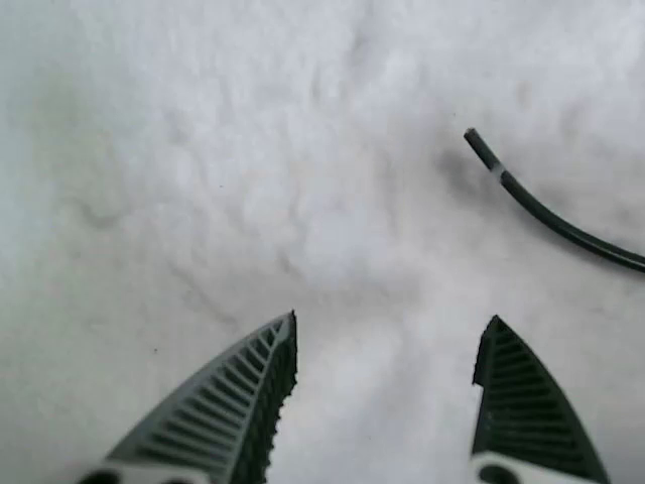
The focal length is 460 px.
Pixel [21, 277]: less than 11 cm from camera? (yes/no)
No.
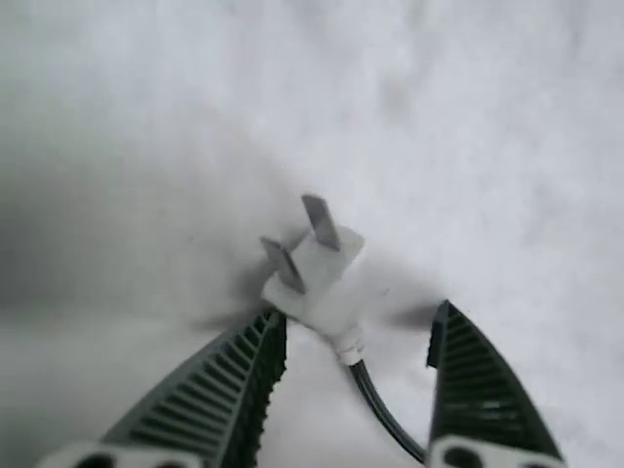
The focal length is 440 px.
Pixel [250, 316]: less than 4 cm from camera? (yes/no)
No.
